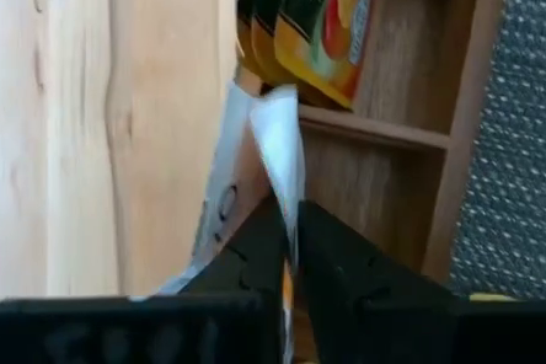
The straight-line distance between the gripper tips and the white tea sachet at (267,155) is 2.3 centimeters.
